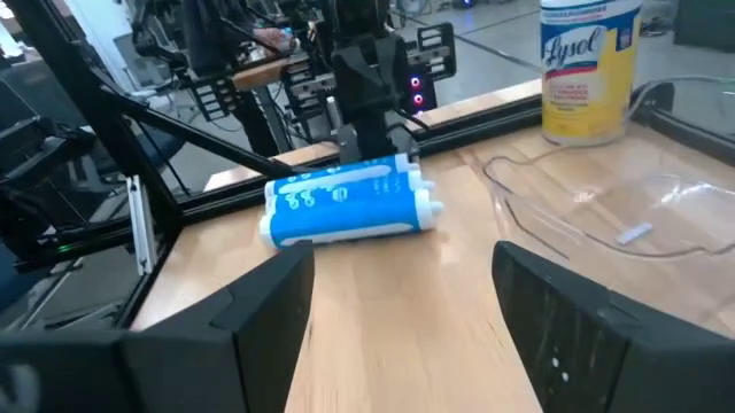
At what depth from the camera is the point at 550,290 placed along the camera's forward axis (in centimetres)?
7.9

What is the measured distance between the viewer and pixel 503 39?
13.454 ft

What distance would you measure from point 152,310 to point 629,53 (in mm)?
660

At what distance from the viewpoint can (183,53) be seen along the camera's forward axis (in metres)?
1.85

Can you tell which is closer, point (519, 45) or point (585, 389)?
point (585, 389)

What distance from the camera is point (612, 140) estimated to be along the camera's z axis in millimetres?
499

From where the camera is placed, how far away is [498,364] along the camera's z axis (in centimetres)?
29.1

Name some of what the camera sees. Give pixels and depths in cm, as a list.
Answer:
- Lysol wipes label [588, 69]: 44.9 cm

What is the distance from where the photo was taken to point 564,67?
463mm

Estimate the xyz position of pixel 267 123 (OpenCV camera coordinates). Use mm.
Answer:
(-536, -452, 2046)

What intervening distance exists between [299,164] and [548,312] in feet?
1.98

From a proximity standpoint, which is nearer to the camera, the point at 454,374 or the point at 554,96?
the point at 454,374

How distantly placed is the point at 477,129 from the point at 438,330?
14.78 inches

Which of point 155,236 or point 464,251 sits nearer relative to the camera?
point 464,251

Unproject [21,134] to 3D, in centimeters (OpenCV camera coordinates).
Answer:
(-62.2, -12.9, 67.2)

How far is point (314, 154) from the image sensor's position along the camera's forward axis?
0.73 metres

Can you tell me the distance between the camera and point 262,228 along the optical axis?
1.551ft

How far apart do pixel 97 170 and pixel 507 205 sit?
2.31 m
